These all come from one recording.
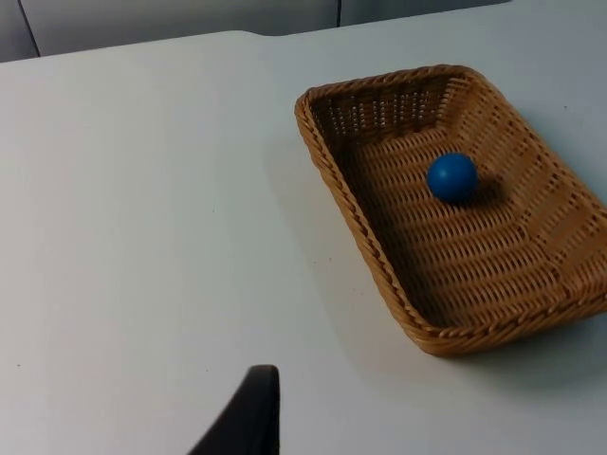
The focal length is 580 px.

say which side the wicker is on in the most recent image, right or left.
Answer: right
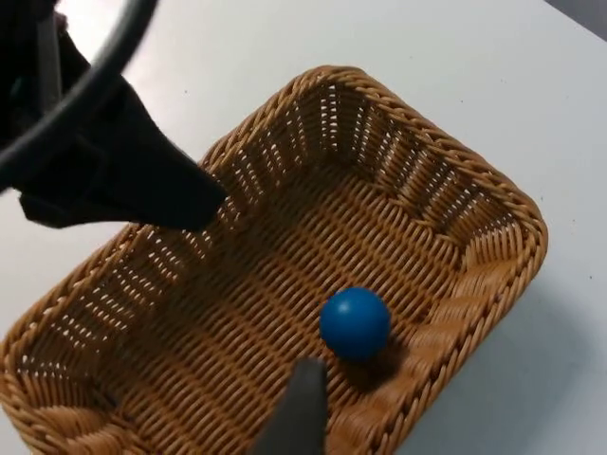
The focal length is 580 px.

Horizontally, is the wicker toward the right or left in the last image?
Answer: left
